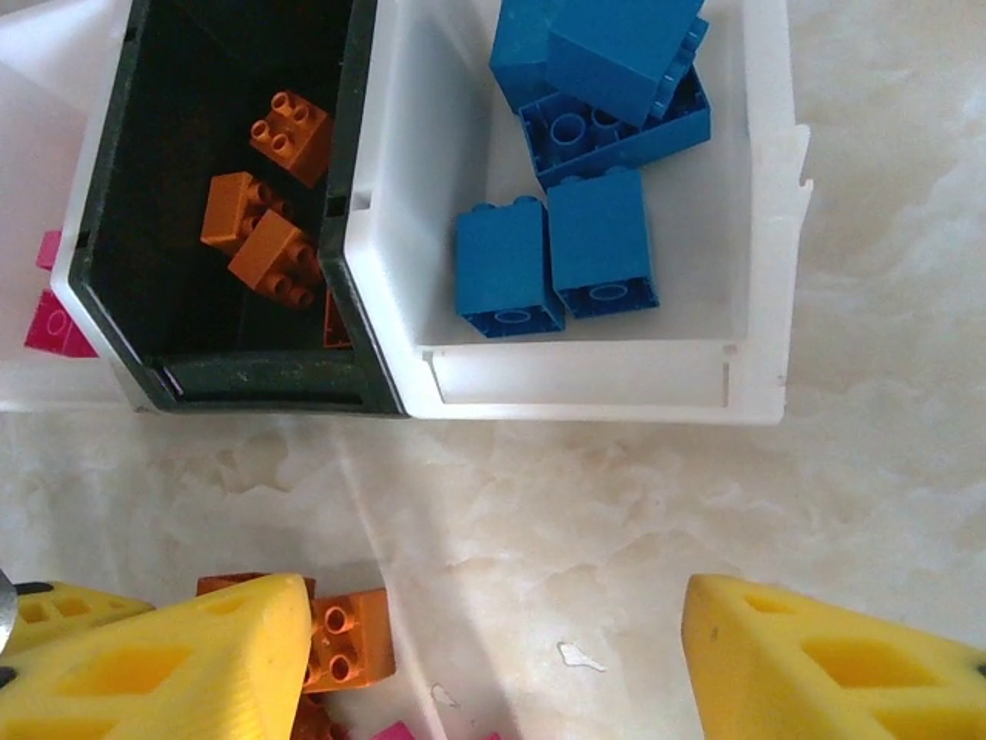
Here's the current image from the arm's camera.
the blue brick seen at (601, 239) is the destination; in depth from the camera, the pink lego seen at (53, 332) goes closer
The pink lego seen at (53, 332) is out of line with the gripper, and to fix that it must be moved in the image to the right.
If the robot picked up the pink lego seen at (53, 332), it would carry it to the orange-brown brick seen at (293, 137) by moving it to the right in the frame.
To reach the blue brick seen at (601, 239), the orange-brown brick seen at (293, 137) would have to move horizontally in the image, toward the right.
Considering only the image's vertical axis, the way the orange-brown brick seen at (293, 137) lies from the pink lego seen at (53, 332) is up.
